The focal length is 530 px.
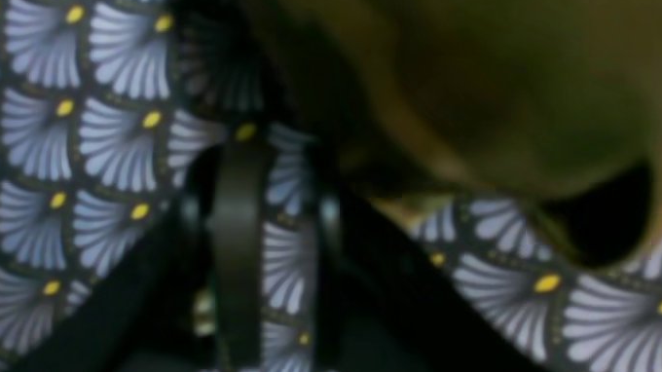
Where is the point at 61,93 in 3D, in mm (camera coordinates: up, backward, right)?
(27, -150, -79)

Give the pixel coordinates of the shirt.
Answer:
[531,17]

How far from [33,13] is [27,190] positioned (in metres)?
0.052

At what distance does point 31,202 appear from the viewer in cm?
15.2

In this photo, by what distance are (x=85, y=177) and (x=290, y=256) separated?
2.54 inches

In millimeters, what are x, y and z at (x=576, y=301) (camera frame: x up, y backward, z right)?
(-29, -137, 60)

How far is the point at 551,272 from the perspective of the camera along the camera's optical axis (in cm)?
13.8

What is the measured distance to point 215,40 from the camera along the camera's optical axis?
146 millimetres

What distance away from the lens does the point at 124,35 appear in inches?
5.83

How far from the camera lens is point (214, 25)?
0.146m

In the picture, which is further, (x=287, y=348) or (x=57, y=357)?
(x=287, y=348)

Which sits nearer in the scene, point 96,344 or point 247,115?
point 96,344

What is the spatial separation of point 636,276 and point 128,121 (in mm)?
138

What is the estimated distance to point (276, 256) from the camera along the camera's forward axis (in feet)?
0.478

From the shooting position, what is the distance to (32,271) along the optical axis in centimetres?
15.2

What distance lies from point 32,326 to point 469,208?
0.430 ft

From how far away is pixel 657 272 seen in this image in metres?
0.135
